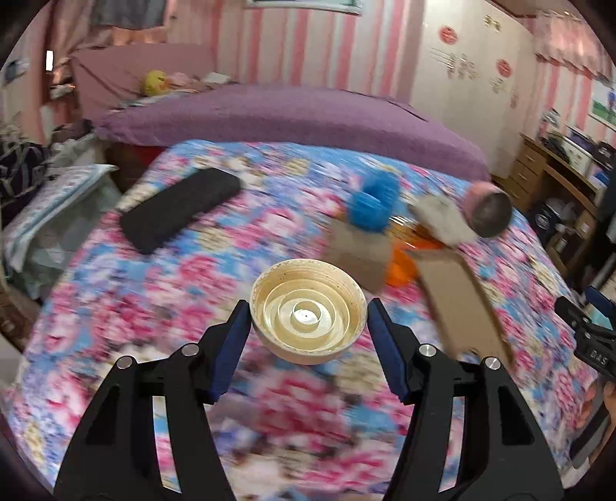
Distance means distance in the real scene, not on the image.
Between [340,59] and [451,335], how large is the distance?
289.5cm

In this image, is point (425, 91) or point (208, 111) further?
point (425, 91)

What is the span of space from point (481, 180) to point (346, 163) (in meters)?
0.924

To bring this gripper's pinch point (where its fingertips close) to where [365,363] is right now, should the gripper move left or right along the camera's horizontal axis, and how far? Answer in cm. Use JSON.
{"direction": "right", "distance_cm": 4.0}

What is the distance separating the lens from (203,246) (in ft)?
0.688

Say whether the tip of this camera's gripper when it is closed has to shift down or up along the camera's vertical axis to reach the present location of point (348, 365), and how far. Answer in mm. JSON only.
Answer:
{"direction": "down", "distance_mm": 46}

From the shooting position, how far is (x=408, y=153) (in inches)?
34.09

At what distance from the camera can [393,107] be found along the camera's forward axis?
1.371 metres

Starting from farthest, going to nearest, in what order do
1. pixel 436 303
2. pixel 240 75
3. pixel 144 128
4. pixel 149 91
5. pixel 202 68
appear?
pixel 240 75
pixel 202 68
pixel 149 91
pixel 144 128
pixel 436 303

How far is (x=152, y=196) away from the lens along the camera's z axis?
0.237m

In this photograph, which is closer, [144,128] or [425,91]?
[144,128]

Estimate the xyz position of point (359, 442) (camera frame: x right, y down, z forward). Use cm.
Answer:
(3.1, 11.6, 10.1)

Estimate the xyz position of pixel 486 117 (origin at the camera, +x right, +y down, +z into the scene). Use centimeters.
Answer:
(191.5, -136.4, 172.1)

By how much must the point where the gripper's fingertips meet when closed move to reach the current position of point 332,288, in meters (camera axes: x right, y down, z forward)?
(0.014, -0.010, 0.004)

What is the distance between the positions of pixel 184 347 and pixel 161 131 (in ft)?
3.739

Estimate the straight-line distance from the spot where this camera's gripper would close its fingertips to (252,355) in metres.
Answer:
0.054

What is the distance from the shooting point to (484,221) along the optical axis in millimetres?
282

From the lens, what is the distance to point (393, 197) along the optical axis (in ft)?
0.701

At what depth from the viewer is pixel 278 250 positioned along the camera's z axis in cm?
22.0

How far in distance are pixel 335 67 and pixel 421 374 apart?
115.52 inches

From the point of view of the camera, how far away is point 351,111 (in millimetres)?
939

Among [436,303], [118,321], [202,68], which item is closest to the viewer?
[118,321]

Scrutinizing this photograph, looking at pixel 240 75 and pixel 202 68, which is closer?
pixel 202 68

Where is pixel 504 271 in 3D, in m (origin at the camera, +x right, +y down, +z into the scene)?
(0.254, 0.033, 0.229)

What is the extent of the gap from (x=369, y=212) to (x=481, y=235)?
0.216 metres

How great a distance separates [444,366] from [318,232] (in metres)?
0.196

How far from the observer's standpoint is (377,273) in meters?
0.185
